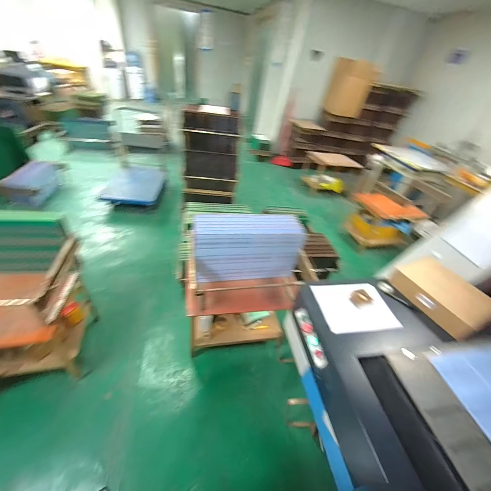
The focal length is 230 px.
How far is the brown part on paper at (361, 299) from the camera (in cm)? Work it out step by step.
Edge pixels: (353, 290), (366, 305)
Actual size ~ 8.1 cm
Size in pixels = sqrt((366 - 353)**2 + (305 - 290)**2) = 20 px
Depth = focal length * actual size / size in pixels = 230 * 8.1 / 20 = 93.2 cm
